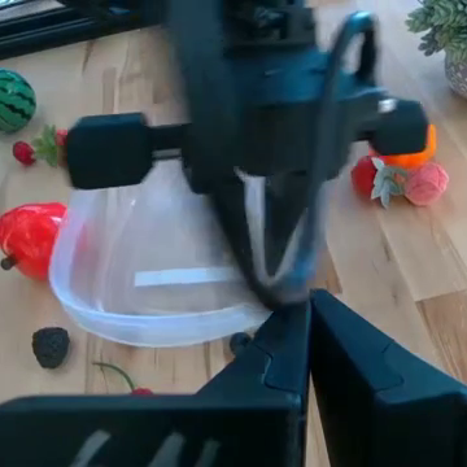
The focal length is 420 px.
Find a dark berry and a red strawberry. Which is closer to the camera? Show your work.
Dark berry: at (49, 339), depth: about 28.3 cm
Red strawberry: at (23, 151), depth: about 42.1 cm
Comparison: 28.3 < 42.1
Closer to the camera: dark berry
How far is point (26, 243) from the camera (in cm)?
30.7
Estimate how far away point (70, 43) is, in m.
0.58
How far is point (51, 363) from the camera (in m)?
0.28
